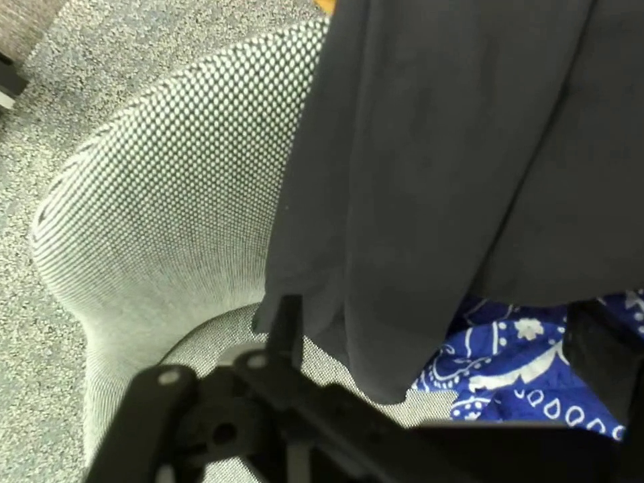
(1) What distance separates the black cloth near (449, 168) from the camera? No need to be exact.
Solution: Depth: 14 centimeters.
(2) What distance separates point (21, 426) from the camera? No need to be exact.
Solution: Depth: 87 centimeters.
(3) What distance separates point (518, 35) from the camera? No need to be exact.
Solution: Depth: 12 centimeters.
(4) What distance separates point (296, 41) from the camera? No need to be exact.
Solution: Depth: 15 centimeters.
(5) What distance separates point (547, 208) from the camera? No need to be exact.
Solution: Depth: 14 centimeters.
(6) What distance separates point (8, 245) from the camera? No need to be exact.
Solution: Depth: 86 centimeters.
